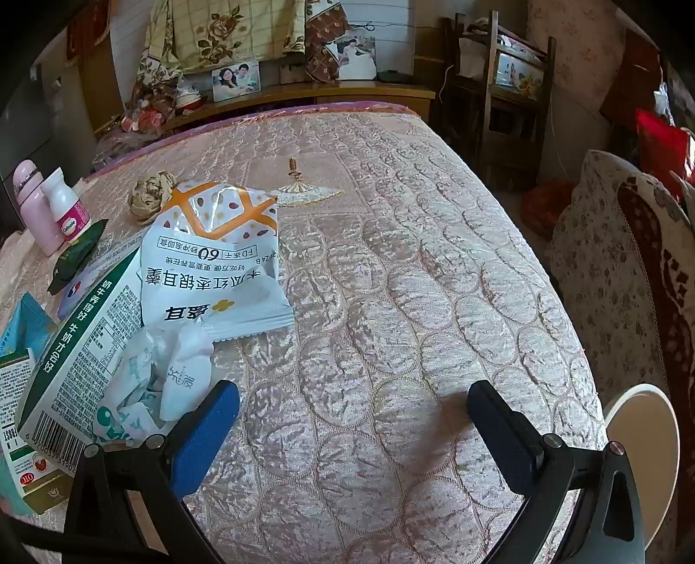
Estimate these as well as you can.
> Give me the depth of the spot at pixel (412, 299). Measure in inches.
The depth is 5.6 inches.
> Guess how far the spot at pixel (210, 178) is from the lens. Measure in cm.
Roughly 24.3 centimeters.
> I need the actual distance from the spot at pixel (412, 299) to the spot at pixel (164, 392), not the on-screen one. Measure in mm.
Just about 127 millimeters.
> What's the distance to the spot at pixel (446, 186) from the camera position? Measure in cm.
I'd say 21.6 centimeters.
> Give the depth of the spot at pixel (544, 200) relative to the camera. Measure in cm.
Depth: 81.4 centimeters.
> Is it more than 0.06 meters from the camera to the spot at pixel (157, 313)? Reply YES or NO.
YES
